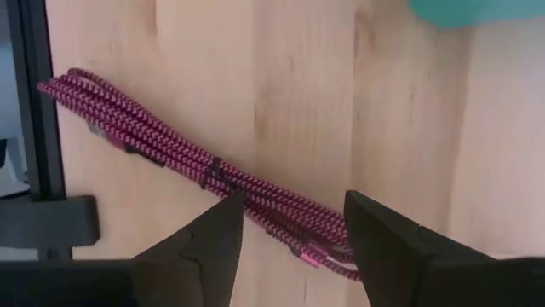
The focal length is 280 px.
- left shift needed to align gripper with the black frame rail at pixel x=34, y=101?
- yes
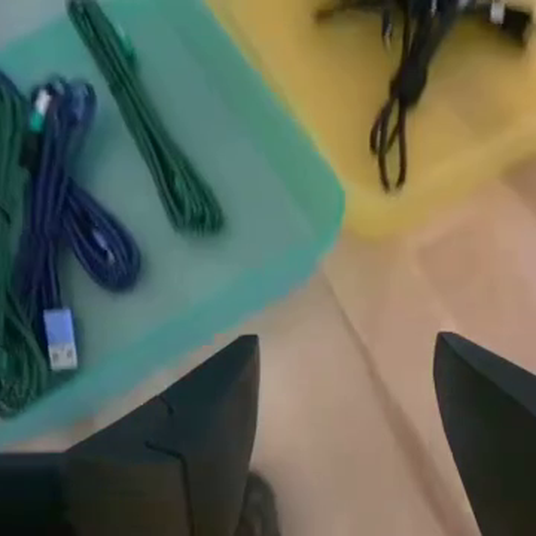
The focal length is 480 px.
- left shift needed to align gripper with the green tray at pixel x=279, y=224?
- yes
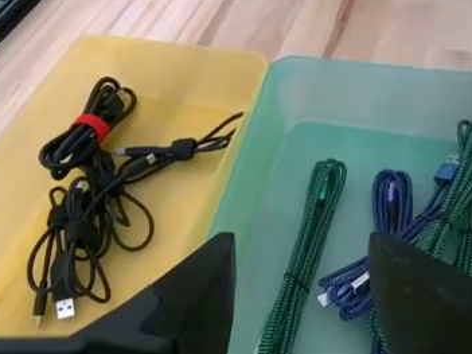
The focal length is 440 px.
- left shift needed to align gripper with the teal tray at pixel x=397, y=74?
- no
